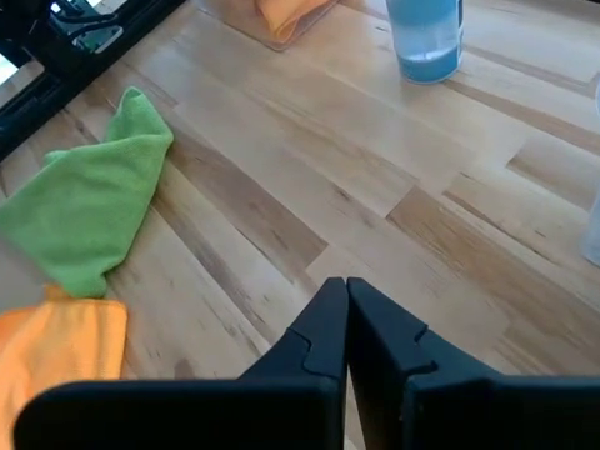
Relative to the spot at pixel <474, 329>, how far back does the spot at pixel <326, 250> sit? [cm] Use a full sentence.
Measured from the camera, the spot at pixel <326, 250> sits behind the spot at pixel <474, 329> by 6.4 cm.
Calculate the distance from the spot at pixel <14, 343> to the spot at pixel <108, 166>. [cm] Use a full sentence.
The vector from the spot at pixel <14, 343> to the spot at pixel <108, 166> has a length of 17.9 cm.
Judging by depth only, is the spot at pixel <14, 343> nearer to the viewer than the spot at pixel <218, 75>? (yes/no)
yes
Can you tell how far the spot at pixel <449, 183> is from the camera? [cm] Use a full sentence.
The estimated depth of the spot at pixel <449, 183> from the camera is 32.0 cm.
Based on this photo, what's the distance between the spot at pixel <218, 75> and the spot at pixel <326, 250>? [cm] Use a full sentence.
The segment joining the spot at pixel <218, 75> and the spot at pixel <326, 250> has a length of 28.0 cm.
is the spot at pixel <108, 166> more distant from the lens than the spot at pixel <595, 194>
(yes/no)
yes
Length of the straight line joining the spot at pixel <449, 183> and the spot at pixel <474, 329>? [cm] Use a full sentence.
The spot at pixel <474, 329> lies at a distance from the spot at pixel <449, 183> of about 11.6 cm.
